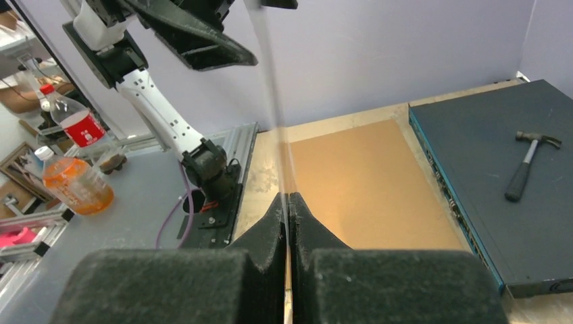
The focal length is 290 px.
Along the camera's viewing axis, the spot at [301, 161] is 73 cm out.
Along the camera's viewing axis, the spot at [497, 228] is 42 cm out.
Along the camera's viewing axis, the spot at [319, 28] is 72 cm out.
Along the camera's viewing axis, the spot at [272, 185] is 70 cm out.
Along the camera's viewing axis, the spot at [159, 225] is 68 cm out.
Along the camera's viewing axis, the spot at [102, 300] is 3 cm out.
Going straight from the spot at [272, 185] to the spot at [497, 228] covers 44 cm.
